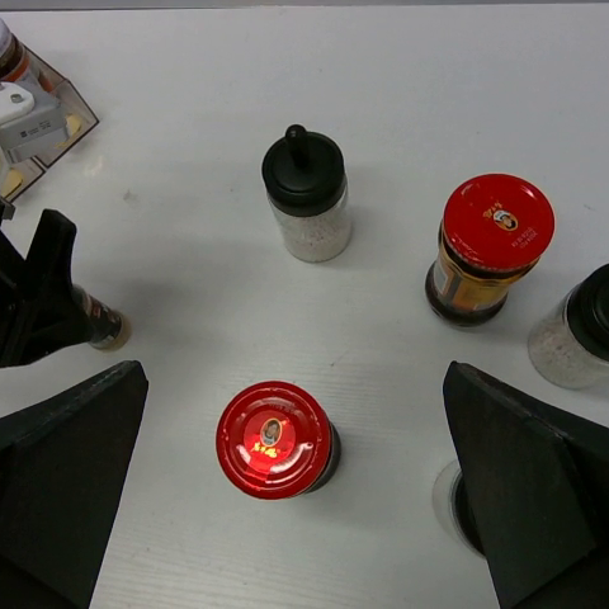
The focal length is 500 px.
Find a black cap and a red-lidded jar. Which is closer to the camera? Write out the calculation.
Black cap: at (302, 165), depth: about 35.9 cm
Red-lidded jar: at (277, 438), depth: about 27.9 cm
Compare the depths: 27.9 < 35.9
Closer to the camera: red-lidded jar
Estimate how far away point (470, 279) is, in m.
0.328
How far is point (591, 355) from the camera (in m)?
0.318
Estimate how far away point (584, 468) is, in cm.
7.5
